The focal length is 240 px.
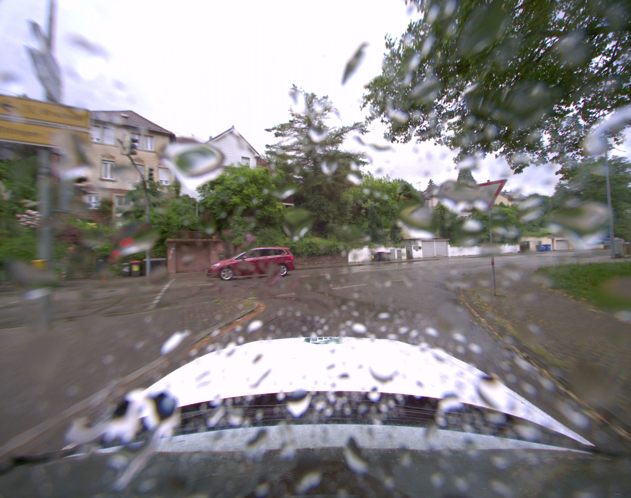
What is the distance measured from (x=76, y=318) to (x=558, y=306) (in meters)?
10.9

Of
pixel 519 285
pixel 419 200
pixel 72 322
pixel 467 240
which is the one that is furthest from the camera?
pixel 419 200

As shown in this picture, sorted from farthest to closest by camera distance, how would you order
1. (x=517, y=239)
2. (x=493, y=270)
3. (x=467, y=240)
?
(x=517, y=239)
(x=467, y=240)
(x=493, y=270)

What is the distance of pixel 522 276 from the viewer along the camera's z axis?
9537mm

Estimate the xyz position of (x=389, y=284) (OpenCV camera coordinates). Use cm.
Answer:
(265, 139, 900)

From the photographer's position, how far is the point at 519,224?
3972 centimetres

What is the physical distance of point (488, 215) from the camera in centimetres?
4341

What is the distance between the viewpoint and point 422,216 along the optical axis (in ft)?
178

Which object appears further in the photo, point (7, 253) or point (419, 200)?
point (419, 200)

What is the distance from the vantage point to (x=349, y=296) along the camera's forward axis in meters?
7.19

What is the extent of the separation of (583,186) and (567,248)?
75.4ft

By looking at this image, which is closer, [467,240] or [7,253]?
[7,253]

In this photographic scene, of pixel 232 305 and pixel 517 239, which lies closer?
pixel 232 305

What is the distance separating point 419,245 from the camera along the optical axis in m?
29.9

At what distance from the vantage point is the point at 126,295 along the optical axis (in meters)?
8.28

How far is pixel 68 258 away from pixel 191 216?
25.3 ft

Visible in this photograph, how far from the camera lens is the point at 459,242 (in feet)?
110

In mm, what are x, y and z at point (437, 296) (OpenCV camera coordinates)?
(3457, 1425, 6942)

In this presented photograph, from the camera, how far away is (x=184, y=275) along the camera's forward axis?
16.6m

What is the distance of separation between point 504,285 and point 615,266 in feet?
17.0

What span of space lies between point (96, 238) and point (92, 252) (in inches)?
59.0

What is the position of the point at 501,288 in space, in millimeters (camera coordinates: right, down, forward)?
(5778, 1271, 7494)

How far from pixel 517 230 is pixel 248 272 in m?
46.0
